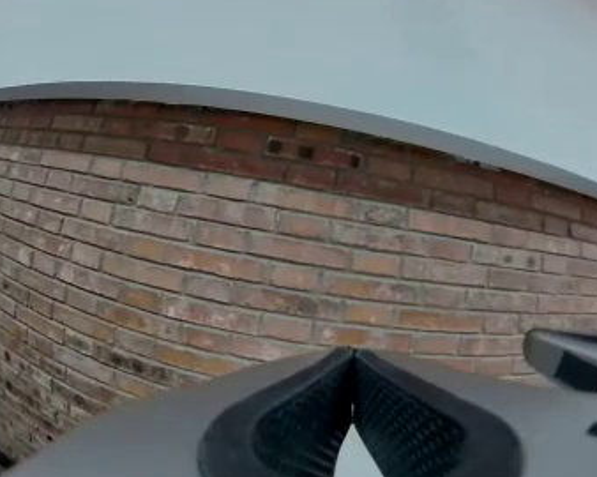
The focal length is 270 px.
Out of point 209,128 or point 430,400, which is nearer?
point 430,400

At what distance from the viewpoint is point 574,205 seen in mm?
557

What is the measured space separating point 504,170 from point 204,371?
3.071 feet

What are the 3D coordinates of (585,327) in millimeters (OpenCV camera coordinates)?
(889, 316, 536)

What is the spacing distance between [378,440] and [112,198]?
78.8cm

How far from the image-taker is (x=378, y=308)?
58.9 centimetres

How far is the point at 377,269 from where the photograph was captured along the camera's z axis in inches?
23.39

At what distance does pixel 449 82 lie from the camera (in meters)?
0.456

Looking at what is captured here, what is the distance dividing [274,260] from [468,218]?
0.492m

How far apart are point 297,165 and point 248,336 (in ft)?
1.356

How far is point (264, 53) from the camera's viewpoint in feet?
1.606

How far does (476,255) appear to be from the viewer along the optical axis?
0.577 m

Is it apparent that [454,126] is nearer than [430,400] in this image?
No

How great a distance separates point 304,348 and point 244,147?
1.620ft

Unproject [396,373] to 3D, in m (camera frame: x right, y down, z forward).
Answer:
(0.032, 0.047, 0.083)

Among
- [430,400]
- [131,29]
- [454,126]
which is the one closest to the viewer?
[430,400]

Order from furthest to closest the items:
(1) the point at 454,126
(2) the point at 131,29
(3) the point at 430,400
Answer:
(2) the point at 131,29, (1) the point at 454,126, (3) the point at 430,400

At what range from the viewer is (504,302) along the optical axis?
22.26 inches

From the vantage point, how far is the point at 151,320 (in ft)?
2.054

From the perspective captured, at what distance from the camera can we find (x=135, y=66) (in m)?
0.514

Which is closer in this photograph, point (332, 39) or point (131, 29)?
point (332, 39)

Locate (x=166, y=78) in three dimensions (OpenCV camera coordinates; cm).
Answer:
(-29.5, -33.3, 50.5)

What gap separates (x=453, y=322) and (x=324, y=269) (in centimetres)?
34.8
